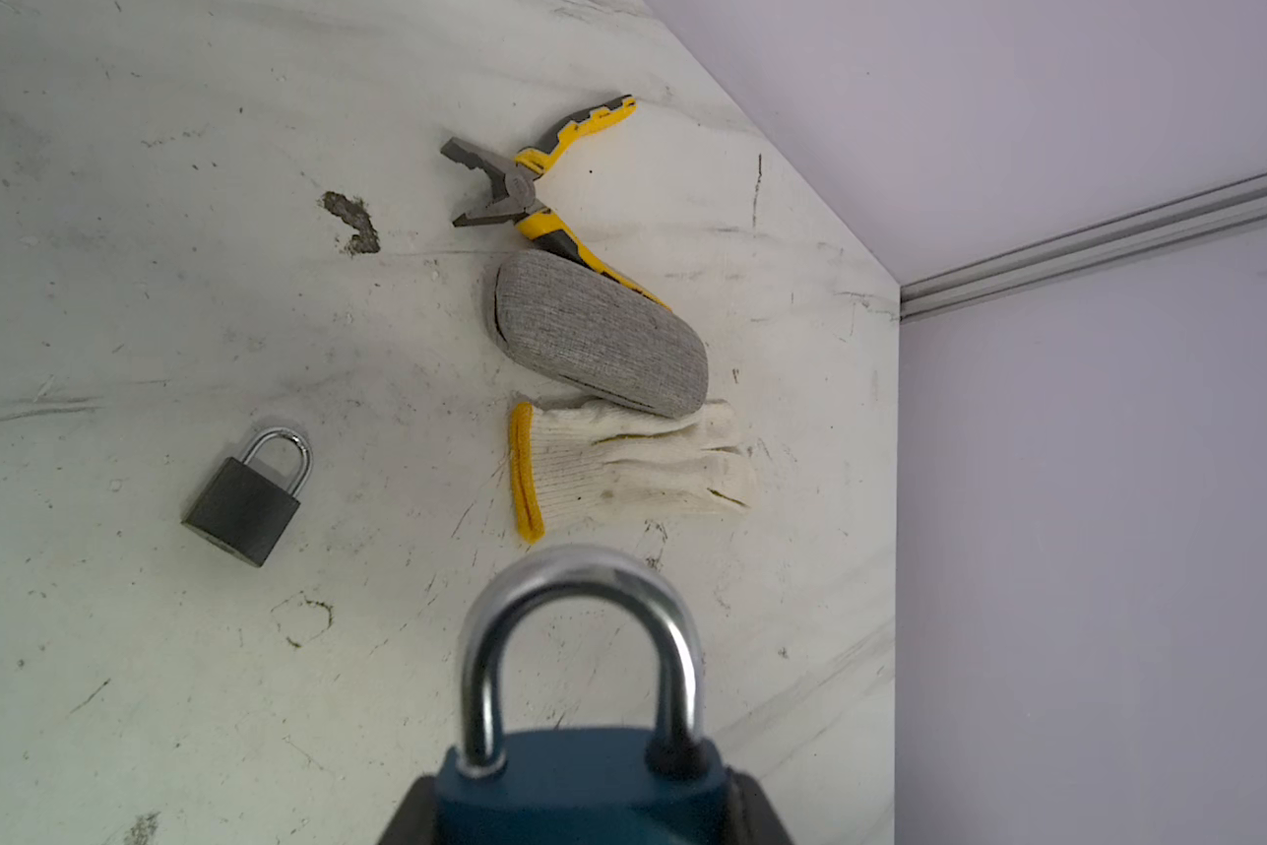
The dark grey padlock at (240, 512) would end up on which side, right or left, if the picture were turned through 360°? -> left
Which way would a fan aimed from the white glove at (607, 463) at the dark grey padlock at (240, 512) push the air, left or right as seen by the camera? -> left
If a background remover erased everything farther away than the nearer of the dark grey padlock at (240, 512) and the blue padlock at (581, 815), would the dark grey padlock at (240, 512) be erased? -> yes
If the white glove at (607, 463) were moved to exactly where the dark grey padlock at (240, 512) is, would it look smaller in the photo? -> no
If only a small patch of counter is free, is the dark grey padlock at (240, 512) the better one to put there rather than the grey pouch at (595, 336)? -> yes
